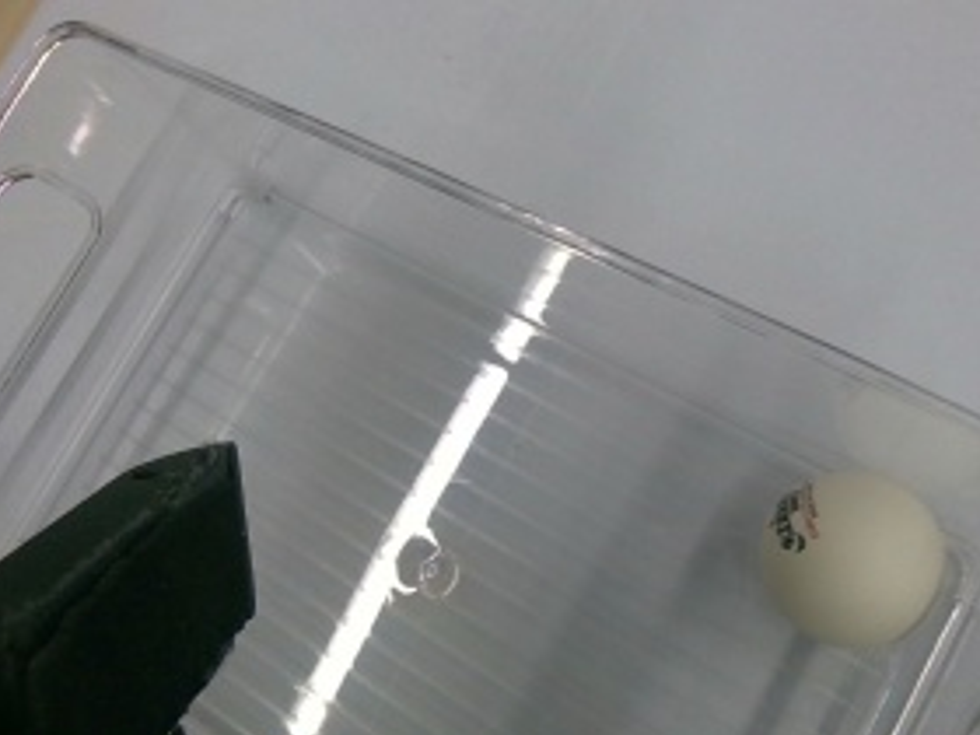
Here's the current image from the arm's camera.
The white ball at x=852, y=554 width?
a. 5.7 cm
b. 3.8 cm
b
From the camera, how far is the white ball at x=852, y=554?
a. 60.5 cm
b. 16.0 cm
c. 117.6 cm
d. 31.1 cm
b
